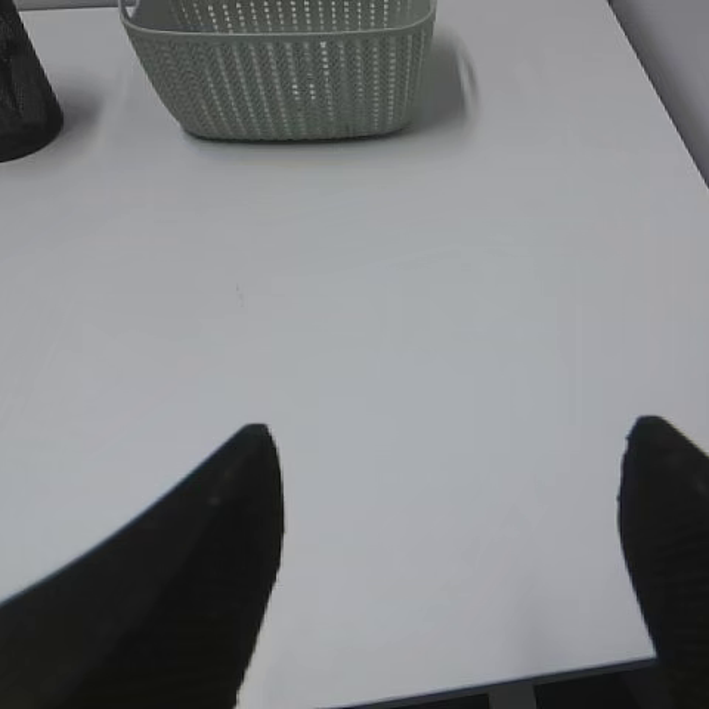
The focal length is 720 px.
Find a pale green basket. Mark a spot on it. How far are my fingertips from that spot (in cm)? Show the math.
Where the fingertips would meet: pixel (456, 480), depth: about 12.1 cm
Pale green basket: pixel (285, 67), depth: about 45.2 cm
Forward = object depth - fingertip depth = 45.2 - 12.1 = 33.1 cm
Right of the fingertips: about -10.9 cm
Down from the fingertips: about -18.7 cm
Distance = sqrt(forward^2 + right^2 + down^2) = sqrt(33.1^2 + (-10.9)^2 + (-18.7)^2) = 39.5 cm
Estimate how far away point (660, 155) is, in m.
0.511
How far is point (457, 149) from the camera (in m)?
0.509
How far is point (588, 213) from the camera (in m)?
0.474
